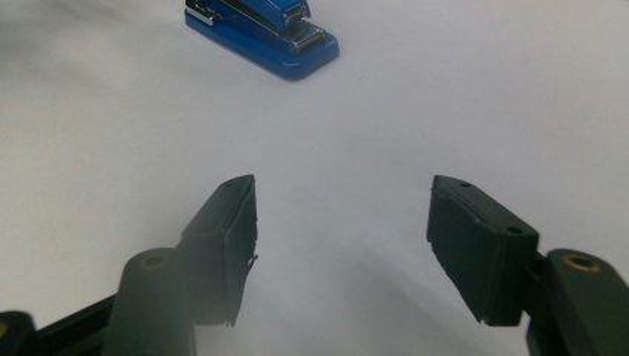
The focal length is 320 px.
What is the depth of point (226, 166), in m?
0.17
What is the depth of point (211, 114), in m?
0.20
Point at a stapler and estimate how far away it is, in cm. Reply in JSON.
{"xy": [260, 27], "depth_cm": 21.8}
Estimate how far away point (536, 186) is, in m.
0.15
